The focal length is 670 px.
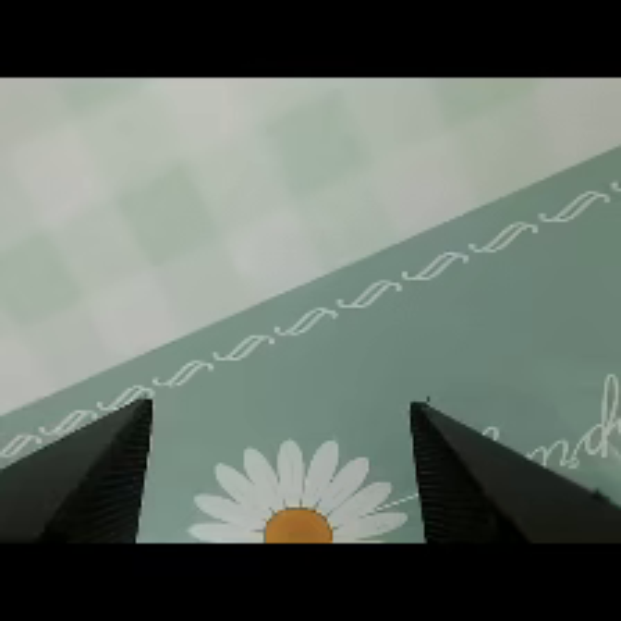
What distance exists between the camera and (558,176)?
311 millimetres

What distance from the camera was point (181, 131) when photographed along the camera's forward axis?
1.026 ft

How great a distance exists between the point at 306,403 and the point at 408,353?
0.193 feet

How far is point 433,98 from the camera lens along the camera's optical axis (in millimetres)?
304

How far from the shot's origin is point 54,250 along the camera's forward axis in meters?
0.33

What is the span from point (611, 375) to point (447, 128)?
0.15m

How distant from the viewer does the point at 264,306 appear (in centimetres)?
33.4

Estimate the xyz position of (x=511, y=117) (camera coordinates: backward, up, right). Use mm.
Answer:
(-305, 93, 102)

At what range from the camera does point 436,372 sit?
33.9cm

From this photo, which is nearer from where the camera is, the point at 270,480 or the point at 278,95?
the point at 278,95

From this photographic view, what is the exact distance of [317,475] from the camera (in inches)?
14.09

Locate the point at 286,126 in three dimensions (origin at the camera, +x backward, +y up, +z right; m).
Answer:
(-0.310, 0.091, -0.001)

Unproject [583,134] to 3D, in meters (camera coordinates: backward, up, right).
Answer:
(-0.306, 0.086, 0.135)

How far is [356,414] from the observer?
1.140 feet

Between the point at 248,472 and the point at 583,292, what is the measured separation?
0.638 feet

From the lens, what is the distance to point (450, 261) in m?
0.32

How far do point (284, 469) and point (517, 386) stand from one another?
0.13m

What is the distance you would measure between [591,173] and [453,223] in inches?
2.63

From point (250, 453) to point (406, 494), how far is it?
87 millimetres
